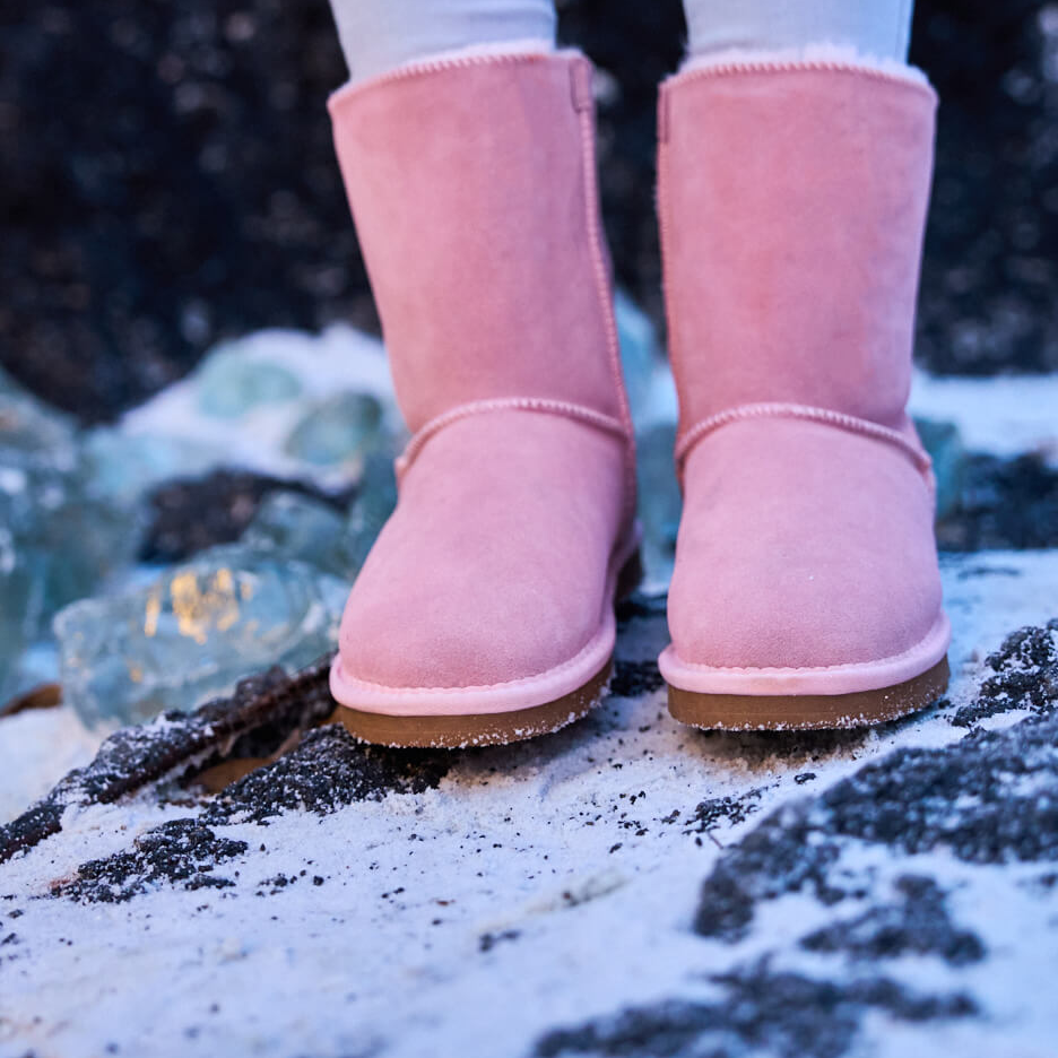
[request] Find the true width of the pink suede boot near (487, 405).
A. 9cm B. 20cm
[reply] A. 9cm
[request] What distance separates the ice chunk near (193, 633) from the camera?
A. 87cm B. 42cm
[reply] A. 87cm
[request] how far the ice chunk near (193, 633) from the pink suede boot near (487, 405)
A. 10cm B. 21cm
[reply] B. 21cm
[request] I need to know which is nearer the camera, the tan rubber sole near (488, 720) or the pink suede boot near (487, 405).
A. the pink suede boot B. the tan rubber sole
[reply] B. the tan rubber sole
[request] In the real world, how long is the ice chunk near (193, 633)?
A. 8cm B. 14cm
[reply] B. 14cm
